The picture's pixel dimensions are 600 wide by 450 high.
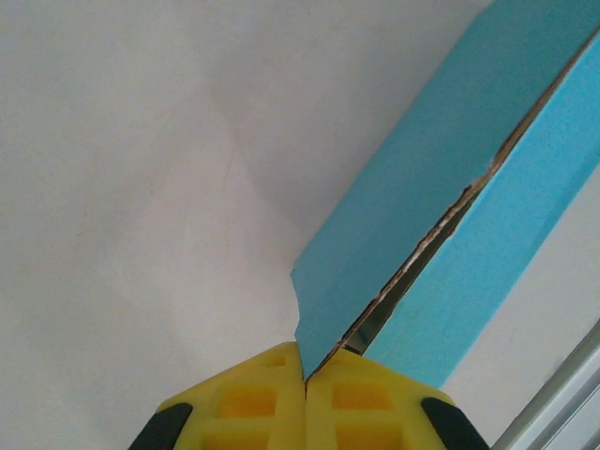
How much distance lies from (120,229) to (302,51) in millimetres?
155

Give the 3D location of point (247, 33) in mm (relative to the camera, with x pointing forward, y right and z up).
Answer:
(219, -32, 115)

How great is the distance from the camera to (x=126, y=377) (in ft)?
0.77

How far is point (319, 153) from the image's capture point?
22.7 cm

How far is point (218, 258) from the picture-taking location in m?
0.23

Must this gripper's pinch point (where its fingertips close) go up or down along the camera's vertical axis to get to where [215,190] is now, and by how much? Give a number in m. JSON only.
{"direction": "up", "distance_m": 0.055}

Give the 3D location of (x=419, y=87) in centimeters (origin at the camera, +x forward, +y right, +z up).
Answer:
(22.6, 7.3, 8.4)

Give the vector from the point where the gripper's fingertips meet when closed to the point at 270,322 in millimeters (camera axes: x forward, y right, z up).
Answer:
(141, -21, -28)

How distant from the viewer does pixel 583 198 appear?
0.24 metres

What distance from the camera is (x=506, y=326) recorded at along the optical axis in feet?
0.79

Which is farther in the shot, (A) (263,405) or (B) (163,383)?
(B) (163,383)

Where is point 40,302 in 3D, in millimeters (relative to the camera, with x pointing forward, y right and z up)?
(227, -162, -48)

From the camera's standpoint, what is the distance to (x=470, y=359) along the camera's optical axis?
0.24 m

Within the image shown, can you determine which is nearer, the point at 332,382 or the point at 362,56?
the point at 332,382

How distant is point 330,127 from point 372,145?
0.03 metres

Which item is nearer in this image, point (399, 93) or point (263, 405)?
point (263, 405)

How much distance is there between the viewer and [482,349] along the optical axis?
0.24m

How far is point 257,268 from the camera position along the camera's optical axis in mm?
231

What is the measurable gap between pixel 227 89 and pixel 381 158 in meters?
0.10

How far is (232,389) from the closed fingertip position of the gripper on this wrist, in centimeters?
2.8

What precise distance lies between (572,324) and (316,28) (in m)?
0.25

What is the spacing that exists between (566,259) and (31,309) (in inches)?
13.55

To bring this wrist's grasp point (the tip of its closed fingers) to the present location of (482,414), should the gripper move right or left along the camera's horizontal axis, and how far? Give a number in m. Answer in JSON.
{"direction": "right", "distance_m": 0.121}

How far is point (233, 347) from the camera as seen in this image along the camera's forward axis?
23.4cm

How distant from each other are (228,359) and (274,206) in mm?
102
